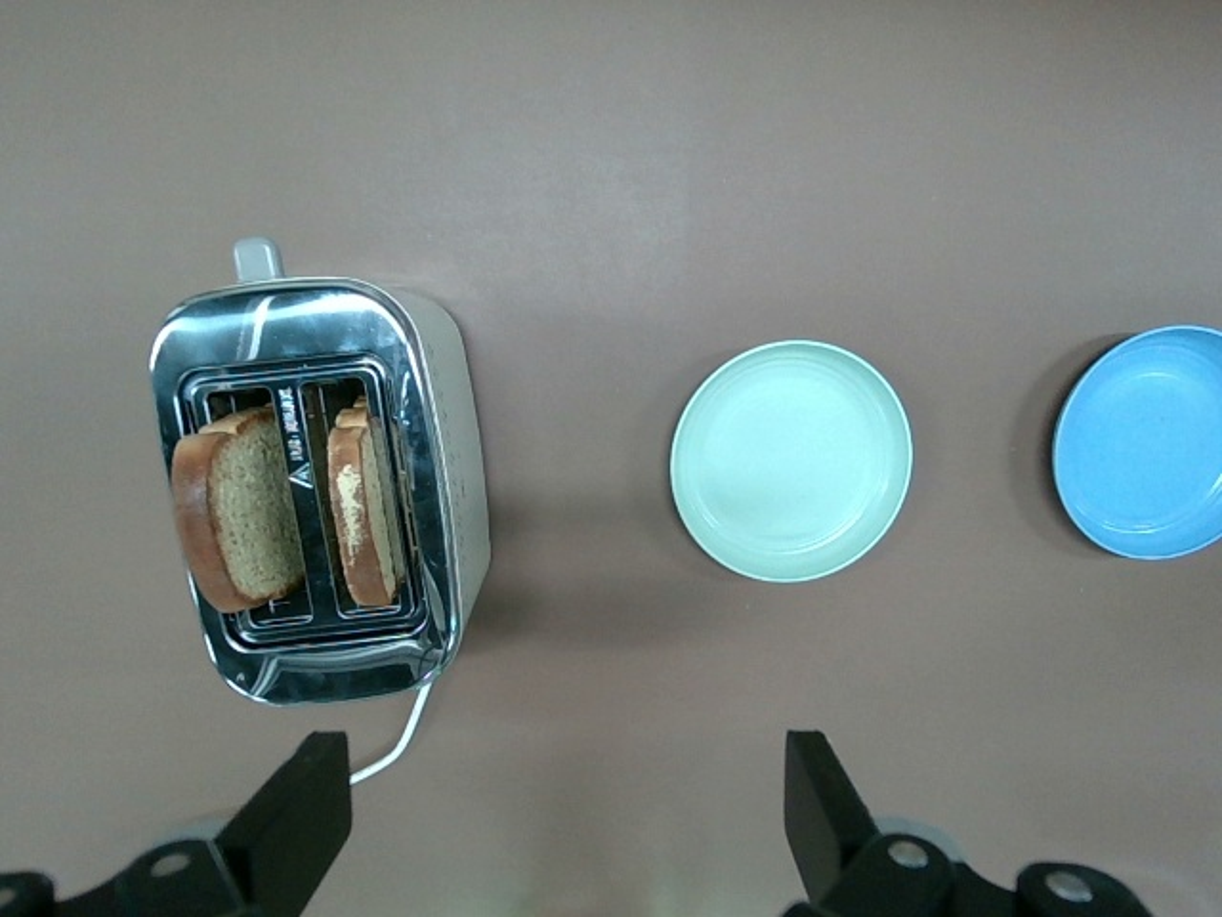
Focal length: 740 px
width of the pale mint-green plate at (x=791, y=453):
20 cm
